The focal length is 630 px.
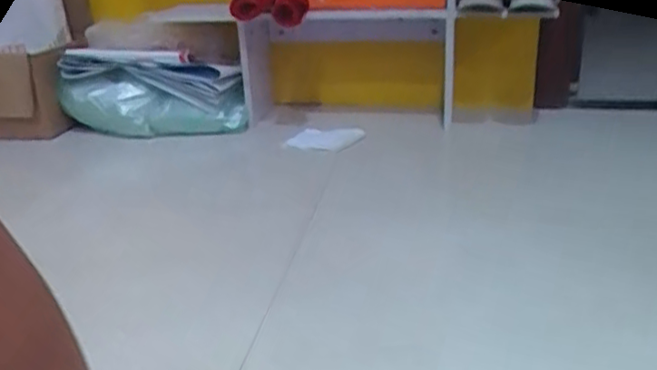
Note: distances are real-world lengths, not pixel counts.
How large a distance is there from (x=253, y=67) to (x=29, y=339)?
143.5 centimetres

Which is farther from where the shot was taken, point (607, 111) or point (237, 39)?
point (607, 111)

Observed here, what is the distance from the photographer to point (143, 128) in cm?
155.8

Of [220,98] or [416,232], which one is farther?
[220,98]

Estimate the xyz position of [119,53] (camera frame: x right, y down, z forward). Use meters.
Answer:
(-0.524, -0.331, 1.581)

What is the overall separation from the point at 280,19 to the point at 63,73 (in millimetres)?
573

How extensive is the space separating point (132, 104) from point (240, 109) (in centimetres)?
26.6

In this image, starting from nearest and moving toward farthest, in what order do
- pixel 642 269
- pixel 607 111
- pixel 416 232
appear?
pixel 416 232 < pixel 642 269 < pixel 607 111

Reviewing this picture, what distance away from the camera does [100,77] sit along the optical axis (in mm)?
1569

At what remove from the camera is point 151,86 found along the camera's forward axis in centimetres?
156.8

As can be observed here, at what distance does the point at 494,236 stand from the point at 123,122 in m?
0.973

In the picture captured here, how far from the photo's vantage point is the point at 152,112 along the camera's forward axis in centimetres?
156.7

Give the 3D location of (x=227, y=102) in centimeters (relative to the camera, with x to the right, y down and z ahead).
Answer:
(-25.1, -20.6, 156.7)

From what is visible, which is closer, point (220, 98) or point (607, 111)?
point (220, 98)

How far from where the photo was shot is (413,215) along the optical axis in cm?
114.9

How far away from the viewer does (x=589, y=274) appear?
127.1cm

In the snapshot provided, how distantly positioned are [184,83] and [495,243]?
91.8 centimetres

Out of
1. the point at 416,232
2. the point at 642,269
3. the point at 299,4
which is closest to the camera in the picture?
the point at 416,232

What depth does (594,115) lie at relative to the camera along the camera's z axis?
2.064 m

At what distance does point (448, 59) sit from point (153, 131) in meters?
0.820

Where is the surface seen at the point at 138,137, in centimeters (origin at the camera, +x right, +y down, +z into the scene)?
(-47.6, -11.9, 158.0)

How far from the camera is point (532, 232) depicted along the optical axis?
1121mm

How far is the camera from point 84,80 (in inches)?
61.78
